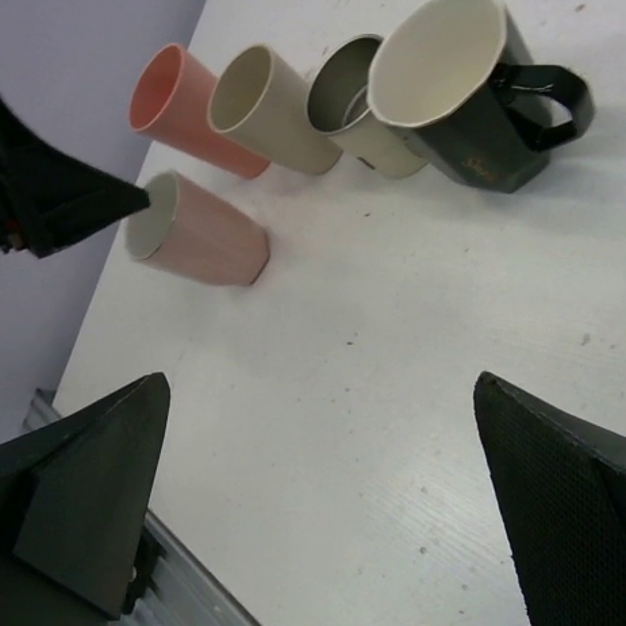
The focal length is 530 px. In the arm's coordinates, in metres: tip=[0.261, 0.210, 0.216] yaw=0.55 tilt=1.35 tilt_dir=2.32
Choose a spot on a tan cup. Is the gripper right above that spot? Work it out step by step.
Tan cup: pixel (275, 106)
Going straight down, the gripper lands at: (560, 450)
Error right in the picture ≈ -0.136 m
Error up in the picture ≈ 0.257 m
Picture right, in the arm's axes = (cos(yaw), sin(yaw)) = (cos(0.55), sin(0.55)) = (0.853, 0.523)
Picture up, in the arm's axes = (-sin(yaw), cos(yaw)) = (-0.523, 0.853)
Move = error right × picture right + error up × picture up = -0.136 × (0.853, 0.523) + 0.257 × (-0.523, 0.853) = (-0.250, 0.148) m
Target = tip + move = (0.261, 0.210) + (-0.250, 0.148) = (0.011, 0.358) m
Distance to move = √((-0.250)² + 0.148²) = 0.291 m
Lined up (within 0.02 m)? 0.291 ≥ 0.02, so no
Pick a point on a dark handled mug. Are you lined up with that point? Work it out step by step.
Dark handled mug: pixel (457, 88)
Going straight down, the gripper lands at: (560, 450)
Error right in the picture ≈ 0.011 m (measured parallel to the ground, though from here the point appears left of the landing spot)
Error up in the picture ≈ 0.174 m
Picture right, in the arm's axes = (cos(yaw), sin(yaw)) = (cos(0.55), sin(0.55)) = (0.853, 0.523)
Picture up, in the arm's axes = (-sin(yaw), cos(yaw)) = (-0.523, 0.853)
Move = error right × picture right + error up × picture up = 0.011 × (0.853, 0.523) + 0.174 × (-0.523, 0.853) = (-0.082, 0.154) m
Target = tip + move = (0.261, 0.210) + (-0.082, 0.154) = (0.179, 0.364) m
Distance to move = √((-0.082)² + 0.154²) = 0.174 m
Lined up (within 0.02 m)? 0.174 ≥ 0.02, so no
